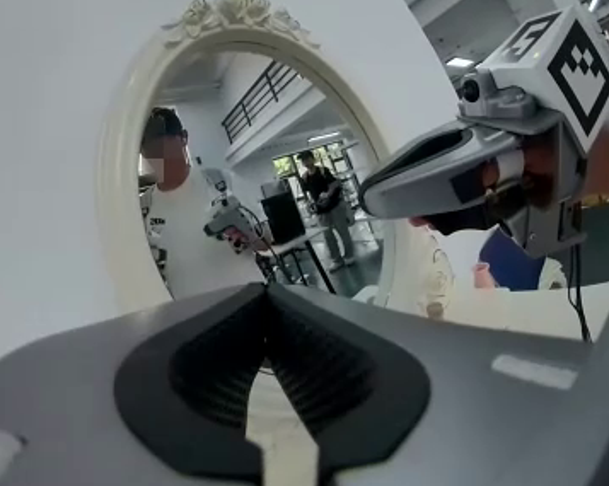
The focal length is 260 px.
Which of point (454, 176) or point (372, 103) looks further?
point (372, 103)

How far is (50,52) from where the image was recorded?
0.530 feet

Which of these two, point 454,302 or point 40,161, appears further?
point 454,302

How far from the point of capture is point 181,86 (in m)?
0.27

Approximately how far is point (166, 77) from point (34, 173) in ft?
0.65

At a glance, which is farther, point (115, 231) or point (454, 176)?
point (115, 231)

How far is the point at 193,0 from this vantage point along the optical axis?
23.7 centimetres

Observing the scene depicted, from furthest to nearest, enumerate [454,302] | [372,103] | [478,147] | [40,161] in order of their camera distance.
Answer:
[454,302], [372,103], [40,161], [478,147]

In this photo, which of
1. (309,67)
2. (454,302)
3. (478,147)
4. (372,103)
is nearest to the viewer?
(478,147)

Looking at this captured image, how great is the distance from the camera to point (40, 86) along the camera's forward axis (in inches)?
6.49

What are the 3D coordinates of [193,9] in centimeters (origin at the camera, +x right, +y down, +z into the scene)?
(-14.9, -32.1, 23.8)

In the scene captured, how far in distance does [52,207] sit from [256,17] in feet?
1.34

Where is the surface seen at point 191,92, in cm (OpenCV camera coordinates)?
(-15.3, -20.2, 28.8)

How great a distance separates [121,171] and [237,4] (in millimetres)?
320

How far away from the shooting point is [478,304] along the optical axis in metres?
0.58

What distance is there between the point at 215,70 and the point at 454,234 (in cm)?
67.7

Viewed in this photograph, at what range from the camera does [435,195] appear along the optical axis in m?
0.15

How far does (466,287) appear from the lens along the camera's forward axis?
64.3 cm

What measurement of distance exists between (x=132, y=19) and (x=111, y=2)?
1.96 inches

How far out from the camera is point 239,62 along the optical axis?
0.33m

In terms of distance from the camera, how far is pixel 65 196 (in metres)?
0.20

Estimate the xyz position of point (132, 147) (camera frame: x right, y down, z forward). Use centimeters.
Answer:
(-18.6, -9.5, 22.5)

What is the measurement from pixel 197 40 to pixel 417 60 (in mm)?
793
